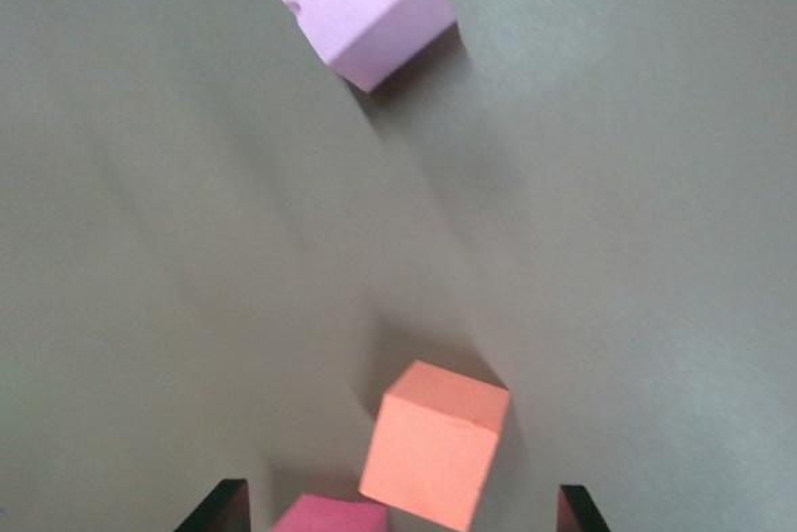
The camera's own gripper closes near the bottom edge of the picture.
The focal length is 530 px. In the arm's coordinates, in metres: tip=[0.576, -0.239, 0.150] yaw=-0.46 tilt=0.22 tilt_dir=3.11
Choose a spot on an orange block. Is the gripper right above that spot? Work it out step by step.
Orange block: pixel (436, 443)
Spot straight below the gripper: (463, 390)
Error right in the image: about -0.010 m
Error up in the image: about -0.020 m
Image right, in the arm's axes = (cos(yaw), sin(yaw)) = (cos(-0.46), sin(-0.46)) = (0.896, -0.444)
Image up, in the arm's axes = (-sin(yaw), cos(yaw)) = (0.444, 0.896)
Move = error right * image right + error up * image up = -0.010 * (0.896, -0.444) + (-0.020) * (0.444, 0.896) = (-0.018, -0.013) m
Target = tip + move = (0.576, -0.239) + (-0.018, -0.013) = (0.558, -0.252) m
Length of the move = sqrt((-0.018)^2 + (-0.013)^2) = 0.022 m
Lined up (within 0.02 m)? 0.022 >= 0.02, so no
